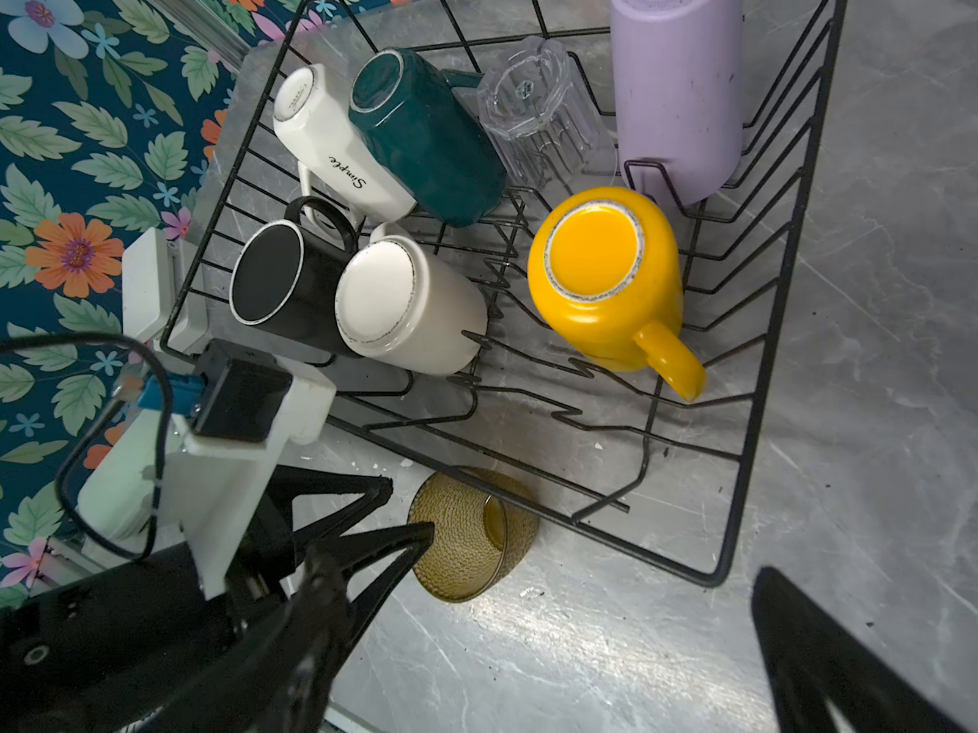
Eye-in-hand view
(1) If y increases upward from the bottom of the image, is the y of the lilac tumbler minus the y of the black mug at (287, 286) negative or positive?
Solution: Positive.
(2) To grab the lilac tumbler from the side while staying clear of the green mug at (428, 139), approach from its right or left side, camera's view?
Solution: Right.
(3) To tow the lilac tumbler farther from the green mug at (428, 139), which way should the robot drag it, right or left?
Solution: Right.
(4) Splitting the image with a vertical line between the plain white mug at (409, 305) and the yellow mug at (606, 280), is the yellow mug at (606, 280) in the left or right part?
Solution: Right.
